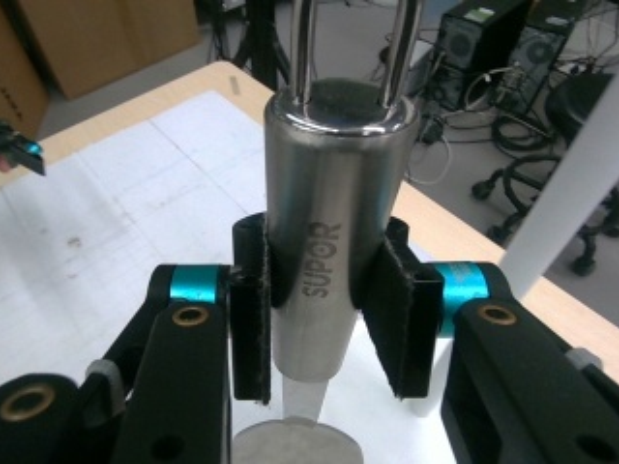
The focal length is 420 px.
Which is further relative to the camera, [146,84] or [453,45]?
[146,84]

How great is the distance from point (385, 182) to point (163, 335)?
47 millimetres

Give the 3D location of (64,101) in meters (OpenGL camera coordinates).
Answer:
(-1.105, 0.591, -1.800)

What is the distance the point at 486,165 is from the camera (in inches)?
65.37

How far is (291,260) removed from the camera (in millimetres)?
91

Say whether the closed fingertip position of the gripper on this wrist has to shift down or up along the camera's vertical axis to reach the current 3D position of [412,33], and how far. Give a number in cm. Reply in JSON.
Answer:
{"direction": "up", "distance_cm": 3.8}

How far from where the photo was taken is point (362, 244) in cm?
8.8

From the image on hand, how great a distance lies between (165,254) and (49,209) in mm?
200

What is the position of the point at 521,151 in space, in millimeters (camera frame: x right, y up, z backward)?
(802, 306, -1670)

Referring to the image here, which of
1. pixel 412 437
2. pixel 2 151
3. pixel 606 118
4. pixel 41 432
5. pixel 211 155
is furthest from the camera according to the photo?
pixel 211 155

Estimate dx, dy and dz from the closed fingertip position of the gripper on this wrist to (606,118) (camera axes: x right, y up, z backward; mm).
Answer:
(101, 44, -37)

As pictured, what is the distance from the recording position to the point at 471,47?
1594 mm

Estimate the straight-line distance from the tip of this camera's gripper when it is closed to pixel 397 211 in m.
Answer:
0.485

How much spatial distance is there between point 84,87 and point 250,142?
1538 millimetres

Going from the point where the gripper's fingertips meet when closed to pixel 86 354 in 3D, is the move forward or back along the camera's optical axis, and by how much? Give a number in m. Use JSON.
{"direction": "forward", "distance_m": 0.327}

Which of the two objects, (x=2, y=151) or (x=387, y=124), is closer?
(x=387, y=124)

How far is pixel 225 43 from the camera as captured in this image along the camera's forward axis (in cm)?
139.6

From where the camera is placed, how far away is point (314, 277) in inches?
3.62

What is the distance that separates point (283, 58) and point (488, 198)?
92.1 cm

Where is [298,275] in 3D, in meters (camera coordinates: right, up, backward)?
(-0.003, -0.010, -0.093)

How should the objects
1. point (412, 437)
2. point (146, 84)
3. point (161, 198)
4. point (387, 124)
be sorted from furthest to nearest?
point (146, 84), point (161, 198), point (412, 437), point (387, 124)

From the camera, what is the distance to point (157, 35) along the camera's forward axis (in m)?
1.945

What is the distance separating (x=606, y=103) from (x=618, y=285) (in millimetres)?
1418

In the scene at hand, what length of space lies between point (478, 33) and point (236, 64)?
879mm

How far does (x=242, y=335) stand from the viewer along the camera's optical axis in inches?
3.24

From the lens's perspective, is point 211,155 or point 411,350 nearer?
point 411,350

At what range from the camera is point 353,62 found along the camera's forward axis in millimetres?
2068
